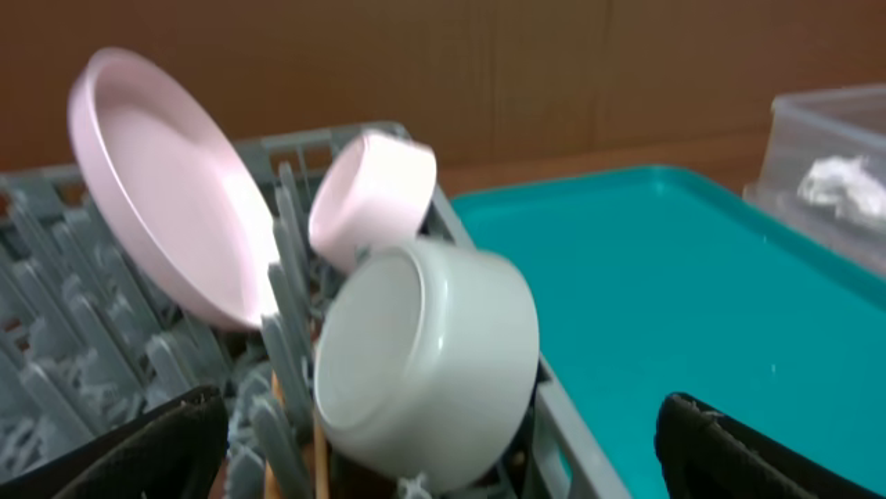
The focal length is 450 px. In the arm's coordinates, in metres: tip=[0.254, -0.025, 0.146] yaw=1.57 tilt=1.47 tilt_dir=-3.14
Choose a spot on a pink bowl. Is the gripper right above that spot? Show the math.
Pink bowl: at (170, 185)
Going straight down, the gripper lands: below the image
Gap right in the image ≈ -0.182 m
Gap up in the image ≈ 0.209 m
Image right, in the arm's axes = (cos(yaw), sin(yaw)) = (cos(1.57), sin(1.57)) = (0.001, 1.000)
Image up, in the arm's axes = (-sin(yaw), cos(yaw)) = (-1.000, 0.001)
Move = gap right × image right + gap up × image up = -0.182 × (0.001, 1.000) + 0.209 × (-1.000, 0.001) = (-0.209, -0.182) m
Target = tip + move = (0.254, -0.025) + (-0.209, -0.182) = (0.045, -0.207) m
Length of the move = √((-0.209)² + (-0.182)²) = 0.277 m
Lined up (within 0.02 m)? 0.277 ≥ 0.02, so no
